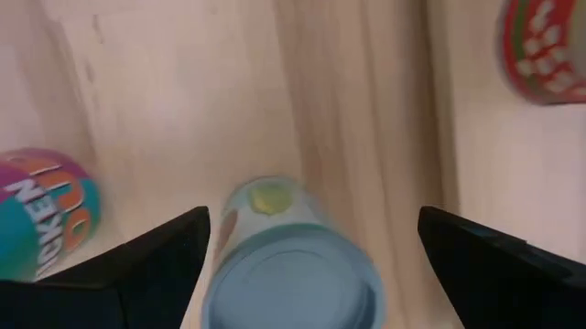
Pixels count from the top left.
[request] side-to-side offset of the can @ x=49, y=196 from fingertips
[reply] Left: 12 centimetres
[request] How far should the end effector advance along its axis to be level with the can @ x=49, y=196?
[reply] About 2 centimetres
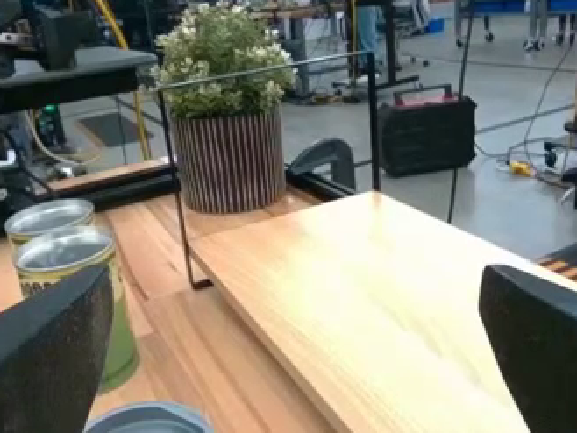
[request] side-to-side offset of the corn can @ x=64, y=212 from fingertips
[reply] Left: 16 centimetres
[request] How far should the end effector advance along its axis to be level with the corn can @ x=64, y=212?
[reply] About 31 centimetres
